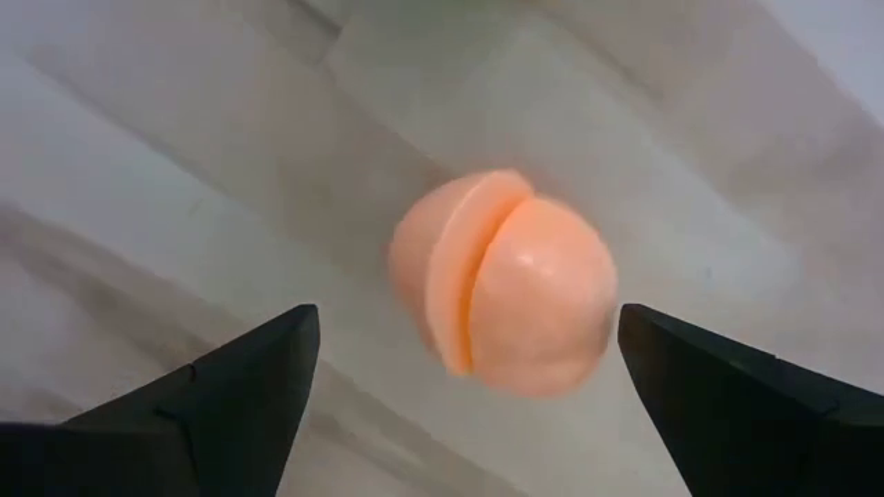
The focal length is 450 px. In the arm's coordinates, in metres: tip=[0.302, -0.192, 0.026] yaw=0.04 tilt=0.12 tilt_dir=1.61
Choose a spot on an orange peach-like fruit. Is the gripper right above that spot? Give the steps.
Orange peach-like fruit: at (504, 282)
Going straight down, the gripper lands at: (483, 323)
Error right in the picture ~ 0.004 m
Error up in the picture ~ 0.013 m
Picture right, in the arm's axes = (cos(yaw), sin(yaw)) = (cos(0.04), sin(0.04)) = (0.999, 0.040)
Picture up, in the arm's axes = (-sin(yaw), cos(yaw)) = (-0.040, 0.999)
Move = error right * picture right + error up * picture up = 0.004 * (0.999, 0.040) + 0.013 * (-0.040, 0.999) = (0.003, 0.013) m
New position = tip + move = (0.302, -0.192) + (0.003, 0.013) = (0.305, -0.179) m
Length of the move = sqrt(0.003**2 + 0.013**2) = 0.013 m
Lined up (within 0.02 m)? 0.013 < 0.02, so yes
